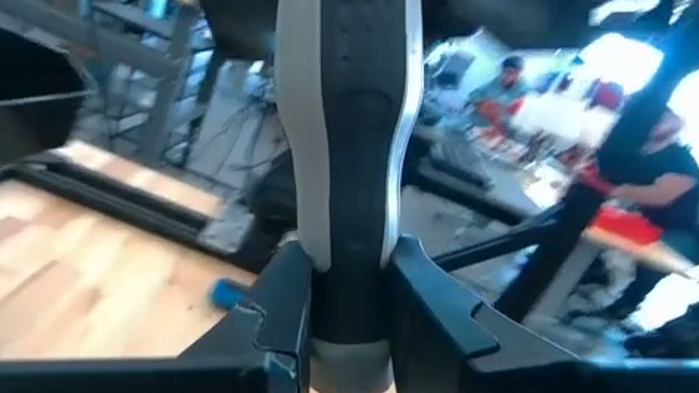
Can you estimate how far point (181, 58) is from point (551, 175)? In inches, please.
88.3 in

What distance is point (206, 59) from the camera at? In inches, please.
94.2 in

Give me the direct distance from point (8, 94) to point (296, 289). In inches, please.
12.8 in

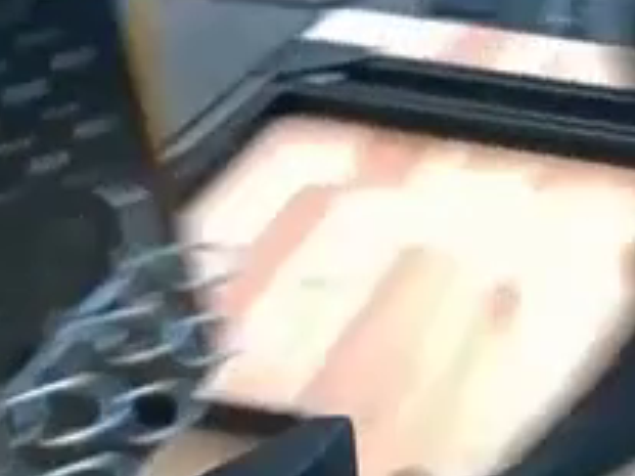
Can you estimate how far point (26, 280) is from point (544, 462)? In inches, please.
9.4 in

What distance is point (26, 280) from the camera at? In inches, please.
14.4 in

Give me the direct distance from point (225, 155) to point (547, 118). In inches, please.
8.3 in

